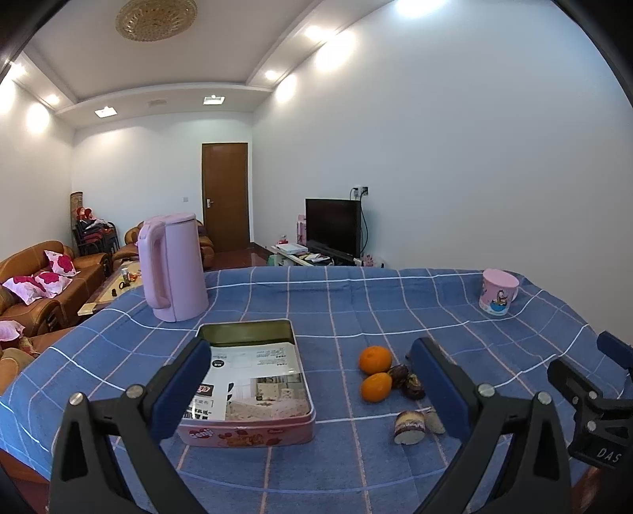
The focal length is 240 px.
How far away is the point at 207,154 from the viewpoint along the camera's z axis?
11.978 ft

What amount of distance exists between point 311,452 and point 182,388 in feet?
0.619

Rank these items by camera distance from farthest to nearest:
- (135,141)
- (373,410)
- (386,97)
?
(135,141)
(386,97)
(373,410)

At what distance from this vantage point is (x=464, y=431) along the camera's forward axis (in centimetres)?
5.2

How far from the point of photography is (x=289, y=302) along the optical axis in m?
0.522

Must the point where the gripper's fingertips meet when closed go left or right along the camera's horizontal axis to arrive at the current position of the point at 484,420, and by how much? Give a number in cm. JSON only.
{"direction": "right", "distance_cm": 5.1}

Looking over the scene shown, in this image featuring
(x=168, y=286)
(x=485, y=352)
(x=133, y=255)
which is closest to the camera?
(x=485, y=352)

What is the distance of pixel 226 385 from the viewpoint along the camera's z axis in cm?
28.4

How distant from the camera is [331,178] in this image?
212.8 cm

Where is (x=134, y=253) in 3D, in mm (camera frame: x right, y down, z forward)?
(-2335, -227, 2620)

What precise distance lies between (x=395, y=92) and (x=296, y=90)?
5.438 ft

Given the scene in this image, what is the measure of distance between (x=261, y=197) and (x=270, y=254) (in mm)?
976

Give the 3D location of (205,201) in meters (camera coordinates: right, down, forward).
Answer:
(-1.825, -1.219, 3.873)

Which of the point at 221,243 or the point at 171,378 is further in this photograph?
the point at 221,243

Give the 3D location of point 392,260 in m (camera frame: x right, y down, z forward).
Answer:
(0.593, -0.073, 1.657)

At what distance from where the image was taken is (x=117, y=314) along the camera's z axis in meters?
0.386

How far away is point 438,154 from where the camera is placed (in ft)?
3.800

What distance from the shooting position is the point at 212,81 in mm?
2523

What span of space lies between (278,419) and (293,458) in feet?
0.166

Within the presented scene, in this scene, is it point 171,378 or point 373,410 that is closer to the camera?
point 171,378

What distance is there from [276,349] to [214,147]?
4.371m

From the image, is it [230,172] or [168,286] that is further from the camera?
[230,172]

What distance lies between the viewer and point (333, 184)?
6.942 ft

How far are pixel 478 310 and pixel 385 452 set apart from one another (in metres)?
0.438

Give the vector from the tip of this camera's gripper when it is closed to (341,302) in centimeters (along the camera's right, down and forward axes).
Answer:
(7.0, 3.4, 38.9)

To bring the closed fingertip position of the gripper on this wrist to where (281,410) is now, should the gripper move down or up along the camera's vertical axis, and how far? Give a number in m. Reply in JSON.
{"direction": "down", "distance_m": 0.129}

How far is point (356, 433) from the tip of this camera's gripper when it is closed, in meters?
0.170
